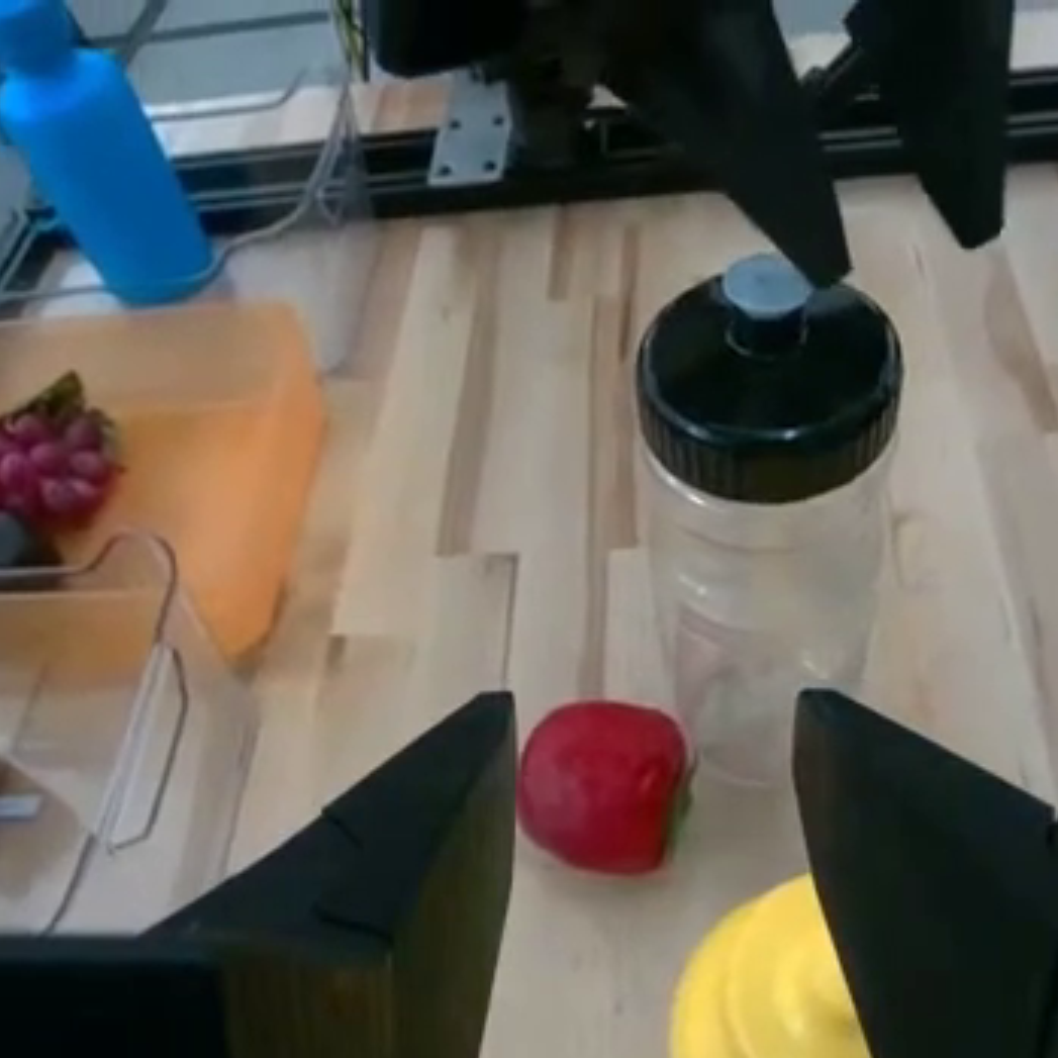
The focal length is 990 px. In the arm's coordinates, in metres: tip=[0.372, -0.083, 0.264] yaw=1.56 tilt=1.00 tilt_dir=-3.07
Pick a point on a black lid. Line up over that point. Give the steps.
Black lid: pixel (768, 486)
Where the gripper would land: (698, 1009)
Offset right in the image ≈ 0.026 m
Offset up in the image ≈ 0.107 m
Image right, in the arm's axes = (cos(yaw), sin(yaw)) = (cos(1.56), sin(1.56)) = (0.011, 1.000)
Image up, in the arm's axes = (-sin(yaw), cos(yaw)) = (-1.000, 0.011)
Move = offset right · image right + offset up · image up = 0.026 · (0.011, 1.000) + 0.107 · (-1.000, 0.011) = (-0.107, 0.027) m
New position = tip + move = (0.372, -0.083) + (-0.107, 0.027) = (0.265, -0.056) m
Distance to move = √((-0.107)² + 0.027²) = 0.110 m
Lined up before the move (within 0.02 m)? 0.110 ≥ 0.02, so no
